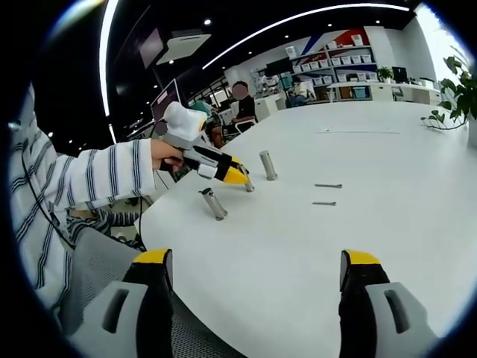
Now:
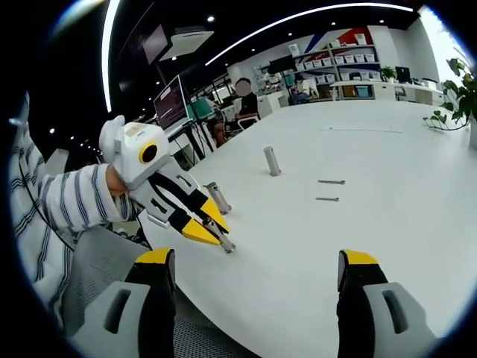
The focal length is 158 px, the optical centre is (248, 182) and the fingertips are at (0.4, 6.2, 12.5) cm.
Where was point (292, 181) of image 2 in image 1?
[289, 185]
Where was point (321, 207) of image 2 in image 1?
[318, 211]
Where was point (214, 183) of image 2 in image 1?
[209, 189]
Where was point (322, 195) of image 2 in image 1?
[319, 200]
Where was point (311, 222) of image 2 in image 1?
[307, 227]
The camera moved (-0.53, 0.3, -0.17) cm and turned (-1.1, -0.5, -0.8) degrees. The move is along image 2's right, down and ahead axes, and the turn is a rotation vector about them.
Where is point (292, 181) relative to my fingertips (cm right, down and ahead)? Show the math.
Match in image 1: (289, 185)
Lens distortion: small
With the camera's turn undone = (289, 185) rotated by (1.1, 0.5, 0.8) degrees = (290, 183)
Disparity in x = 290 - 292 = -2 px, too small to triangulate
Depth by eye: about 30.9 cm
Right of the camera: about 8.9 cm
Down from the camera: about -0.2 cm
Offset = (right, down, depth) - fingertips = (8.9, -0.2, 30.9) - (0.4, 6.2, 12.5) = (8.5, -6.4, 18.4) cm
Is that point where the fingertips would close? no
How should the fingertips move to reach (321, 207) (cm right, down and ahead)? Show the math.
Match in image 1: (318, 211)
Lens distortion: small
With the camera's turn undone = (318, 211) rotated by (1.1, 0.5, 0.8) degrees = (319, 209)
Disparity in x = 319 - 321 = -2 px, too small to triangulate
Depth by eye: about 22.7 cm
Right of the camera: about 11.6 cm
Down from the camera: about 3.9 cm
Offset = (right, down, depth) - fingertips = (11.6, 3.9, 22.7) - (0.4, 6.2, 12.5) = (11.2, -2.3, 10.2) cm
Is that point where the fingertips would close? no
